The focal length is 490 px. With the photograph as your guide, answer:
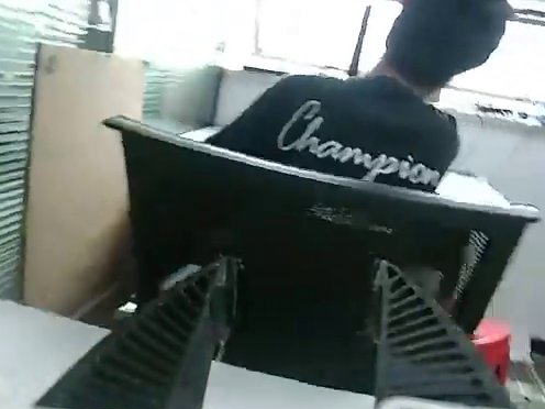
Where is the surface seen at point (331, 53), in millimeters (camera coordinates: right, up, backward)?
(247, 635, -2066)

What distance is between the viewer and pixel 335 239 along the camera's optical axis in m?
0.545

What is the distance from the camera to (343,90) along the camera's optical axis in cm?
81.8

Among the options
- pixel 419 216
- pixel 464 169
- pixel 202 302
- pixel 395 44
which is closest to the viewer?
pixel 202 302

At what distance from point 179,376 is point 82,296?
133.6 cm

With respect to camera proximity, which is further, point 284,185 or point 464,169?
point 464,169

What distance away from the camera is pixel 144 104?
1506 mm

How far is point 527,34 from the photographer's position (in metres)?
1.834

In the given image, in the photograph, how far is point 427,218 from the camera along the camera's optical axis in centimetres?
49.3

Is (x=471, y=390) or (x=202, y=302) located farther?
(x=202, y=302)

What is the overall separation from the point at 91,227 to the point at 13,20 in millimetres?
520

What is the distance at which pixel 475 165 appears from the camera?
1.914 metres

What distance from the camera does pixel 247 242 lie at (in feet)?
1.907

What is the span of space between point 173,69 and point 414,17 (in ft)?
3.478

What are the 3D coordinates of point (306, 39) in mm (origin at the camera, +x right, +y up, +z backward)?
(142, 700, -2083)

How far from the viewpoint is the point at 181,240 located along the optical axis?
1.997 ft

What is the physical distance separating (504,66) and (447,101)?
0.777 feet

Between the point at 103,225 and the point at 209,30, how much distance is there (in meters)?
0.916

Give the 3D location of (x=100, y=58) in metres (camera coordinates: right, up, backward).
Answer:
(-0.426, 0.361, -1.226)

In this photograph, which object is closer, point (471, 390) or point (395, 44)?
point (471, 390)

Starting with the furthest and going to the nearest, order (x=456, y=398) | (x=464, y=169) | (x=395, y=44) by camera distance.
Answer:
(x=464, y=169), (x=395, y=44), (x=456, y=398)

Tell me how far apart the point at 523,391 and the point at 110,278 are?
57.45 inches

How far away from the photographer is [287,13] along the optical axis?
2.071 metres
